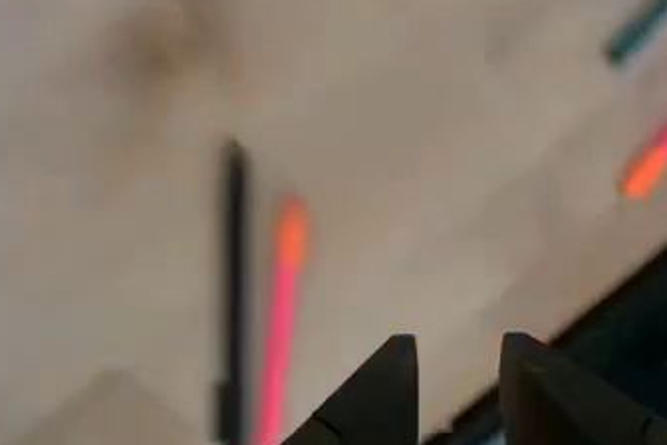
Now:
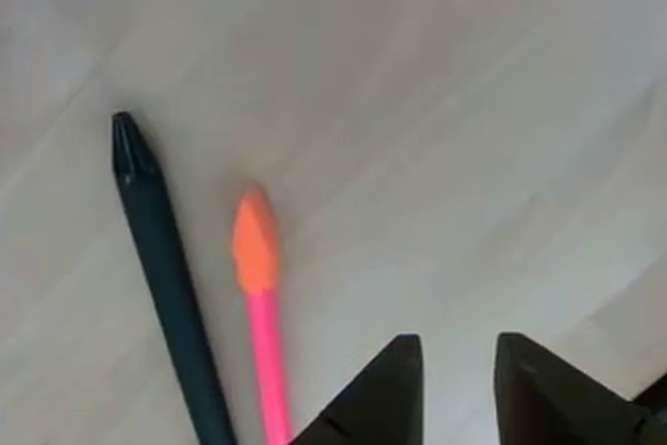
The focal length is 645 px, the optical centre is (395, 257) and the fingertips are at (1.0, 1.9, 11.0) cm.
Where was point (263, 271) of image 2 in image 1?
[296, 252]
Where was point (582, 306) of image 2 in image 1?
[469, 304]
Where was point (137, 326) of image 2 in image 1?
[201, 282]
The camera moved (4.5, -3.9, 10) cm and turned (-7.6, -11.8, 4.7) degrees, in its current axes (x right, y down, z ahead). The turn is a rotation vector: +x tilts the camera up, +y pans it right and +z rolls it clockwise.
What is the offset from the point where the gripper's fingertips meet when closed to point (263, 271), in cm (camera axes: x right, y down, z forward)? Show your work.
Same point in image 1: (296, 252)
Lens distortion: small
Without the rotation = (296, 252) rotated by (7.6, 11.8, -4.7) degrees = (426, 169)
Disparity in x = 426 - 263 = 163 px
Pixels from centre = 426 - 395 = 31 px
Depth = (focal length * move right - pixels from centre * move ahead) / disparity = (645 * 4.5 - 31 * 10) / 163 = (2902.5 - 310) / 163 = 2592.5 / 163 = 15.9 cm
Right of the camera = (x - centre x) * depth / focal length = (263 - 395) * 15.9 / 645 = -3.3 cm
Down from the camera = (y - centre y) * depth / focal length = (271 - 257) * 15.9 / 645 = 0.3 cm
Offset = (right, down, depth) - fingertips = (-3.3, 0.3, 15.9) - (1.0, 1.9, 11.0) = (-4.3, -1.6, 4.9) cm
Would closing now pinch that exact spot? no
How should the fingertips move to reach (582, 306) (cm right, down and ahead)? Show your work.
Same point in image 1: (469, 304)
Lens distortion: small
Without the rotation = (469, 304) rotated by (7.6, 11.8, -4.7) degrees = (609, 206)
Disparity in y = 206 - 306 = -100 px
Pixels from centre = 206 - 257 = -51 px
Depth = (focal length * move down - pixels from centre * move ahead) / disparity = (645 * (-3.9) - (-51) * 10) / (-100) = (-2515.5 - (-510)) / (-100) = -2005.5 / (-100) = 20.1 cm
Right of the camera = (x - centre x) * depth / focal length = (582 - 395) * 20.1 / 645 = 5.8 cm
Down from the camera = (y - centre y) * depth / focal length = (306 - 257) * 20.1 / 645 = 1.5 cm
Offset = (right, down, depth) - fingertips = (5.8, 1.5, 20.1) - (1.0, 1.9, 11.0) = (4.8, -0.4, 9.1) cm
Would closing now pinch that exact spot? no
